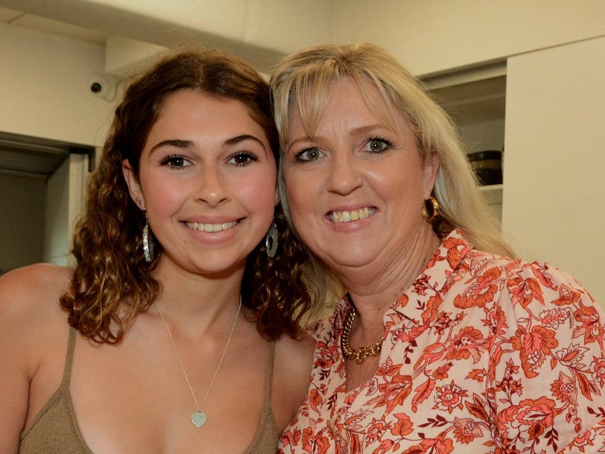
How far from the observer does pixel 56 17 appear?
3018 millimetres

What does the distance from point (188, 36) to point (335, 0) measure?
99 cm

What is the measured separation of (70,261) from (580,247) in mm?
1832

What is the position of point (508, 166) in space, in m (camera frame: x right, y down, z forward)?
(0.84, -0.25, 3.05)

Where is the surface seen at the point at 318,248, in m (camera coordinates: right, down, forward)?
(0.04, 0.05, 1.67)

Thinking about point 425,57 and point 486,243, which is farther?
point 425,57

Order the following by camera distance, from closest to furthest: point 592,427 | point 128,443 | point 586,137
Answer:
point 592,427 → point 128,443 → point 586,137

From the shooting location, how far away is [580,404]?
1.22 metres

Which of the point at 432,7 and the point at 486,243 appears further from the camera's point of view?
the point at 432,7

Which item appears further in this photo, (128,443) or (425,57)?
(425,57)

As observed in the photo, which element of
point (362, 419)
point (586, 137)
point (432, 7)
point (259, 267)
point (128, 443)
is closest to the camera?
point (362, 419)

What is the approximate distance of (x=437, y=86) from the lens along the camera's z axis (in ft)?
11.3

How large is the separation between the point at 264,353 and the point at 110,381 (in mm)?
422

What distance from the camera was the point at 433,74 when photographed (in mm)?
3375

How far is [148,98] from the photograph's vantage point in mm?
1806

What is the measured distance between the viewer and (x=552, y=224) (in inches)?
114

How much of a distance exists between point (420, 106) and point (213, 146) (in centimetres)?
47

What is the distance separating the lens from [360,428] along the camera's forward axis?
55.6 inches

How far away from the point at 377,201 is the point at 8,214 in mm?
3318

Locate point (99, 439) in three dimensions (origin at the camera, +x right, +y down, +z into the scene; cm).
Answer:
(-46, 48, 168)

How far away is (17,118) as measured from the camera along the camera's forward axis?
413 centimetres

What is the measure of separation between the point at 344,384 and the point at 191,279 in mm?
495

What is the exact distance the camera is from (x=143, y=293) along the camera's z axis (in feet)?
6.24
